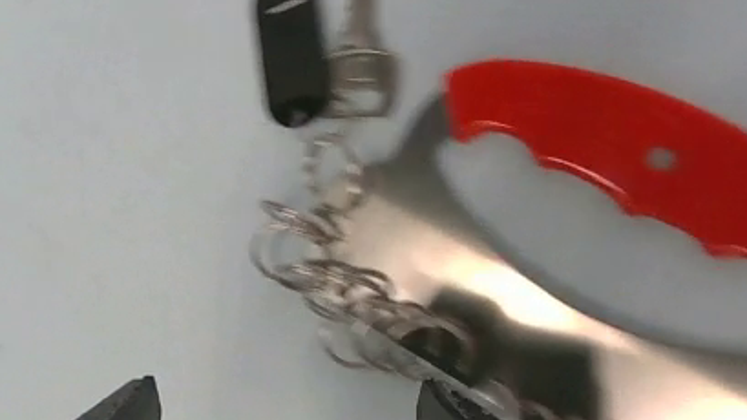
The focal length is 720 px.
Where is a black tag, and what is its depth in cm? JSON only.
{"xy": [294, 64], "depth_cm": 21.2}
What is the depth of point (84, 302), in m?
0.249
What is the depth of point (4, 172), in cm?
26.1
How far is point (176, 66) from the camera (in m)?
0.231
